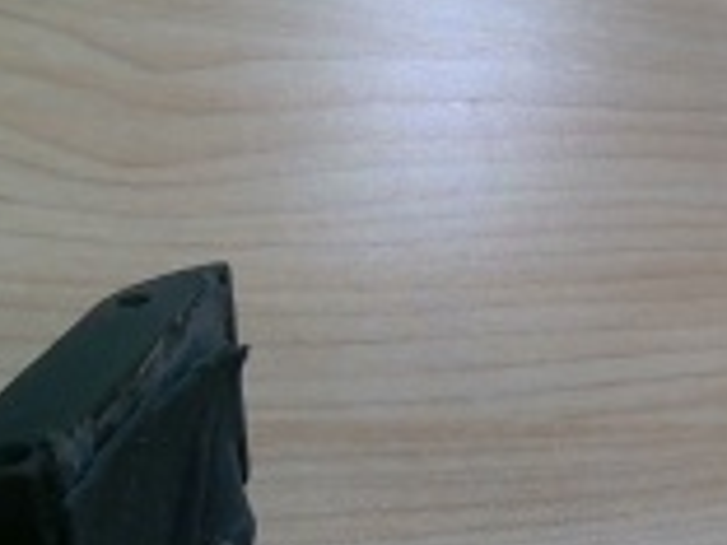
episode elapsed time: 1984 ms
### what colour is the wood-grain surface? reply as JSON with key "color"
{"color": "light brown"}

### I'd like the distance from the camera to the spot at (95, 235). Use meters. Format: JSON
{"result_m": 0.153}

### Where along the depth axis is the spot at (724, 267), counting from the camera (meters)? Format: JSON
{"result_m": 0.172}

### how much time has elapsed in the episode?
The elapsed time is 1984 ms.

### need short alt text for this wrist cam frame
Dark gripper part over a wood-grain surface

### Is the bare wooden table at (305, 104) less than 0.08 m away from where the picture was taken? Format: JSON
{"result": false}

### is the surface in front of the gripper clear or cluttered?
clear, nothing on it

